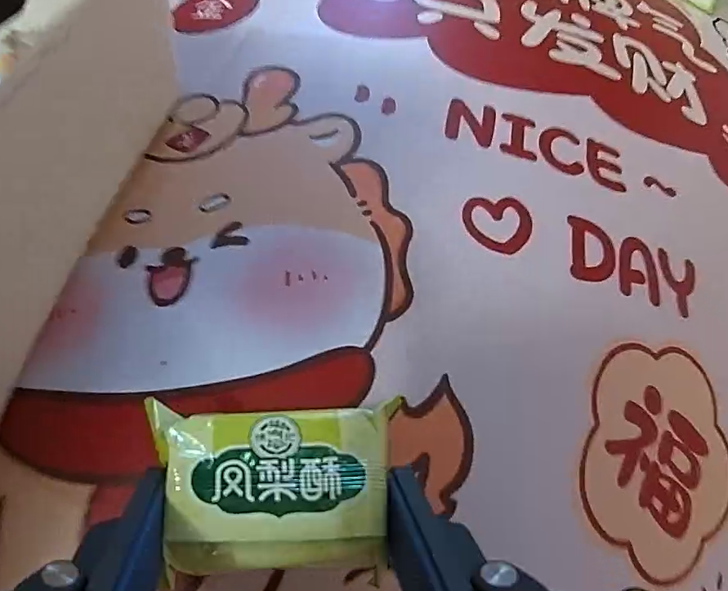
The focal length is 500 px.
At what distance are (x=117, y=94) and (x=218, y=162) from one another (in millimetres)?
53

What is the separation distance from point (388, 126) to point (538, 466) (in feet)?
0.493

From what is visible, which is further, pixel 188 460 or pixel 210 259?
pixel 210 259

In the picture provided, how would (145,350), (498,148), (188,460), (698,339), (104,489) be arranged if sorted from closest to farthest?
(188,460)
(104,489)
(145,350)
(698,339)
(498,148)

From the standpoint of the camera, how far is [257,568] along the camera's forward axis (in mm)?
98

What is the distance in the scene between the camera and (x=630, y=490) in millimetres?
146

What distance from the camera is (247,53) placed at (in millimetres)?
236

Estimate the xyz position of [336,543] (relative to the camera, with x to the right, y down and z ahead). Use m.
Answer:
(-0.005, 0.054, 0.099)

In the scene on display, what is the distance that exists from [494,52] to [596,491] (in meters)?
0.224

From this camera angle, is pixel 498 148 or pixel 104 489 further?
pixel 498 148

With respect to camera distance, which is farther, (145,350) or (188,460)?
(145,350)

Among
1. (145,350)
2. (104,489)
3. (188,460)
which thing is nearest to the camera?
(188,460)

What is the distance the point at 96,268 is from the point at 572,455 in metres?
0.184

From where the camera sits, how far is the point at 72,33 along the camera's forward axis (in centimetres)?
11.9

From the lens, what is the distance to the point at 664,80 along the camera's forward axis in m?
0.266

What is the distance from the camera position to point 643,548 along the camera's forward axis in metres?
0.137

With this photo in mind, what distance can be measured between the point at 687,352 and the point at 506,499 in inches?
4.02

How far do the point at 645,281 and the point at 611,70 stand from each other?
0.506 ft

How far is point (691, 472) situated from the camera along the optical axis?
0.493 feet

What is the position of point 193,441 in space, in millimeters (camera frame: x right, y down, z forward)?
(-38, 33, 104)

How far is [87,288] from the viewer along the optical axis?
0.543 feet

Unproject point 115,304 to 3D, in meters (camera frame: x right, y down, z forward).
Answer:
(-0.088, 0.002, 0.163)

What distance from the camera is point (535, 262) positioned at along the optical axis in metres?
0.185
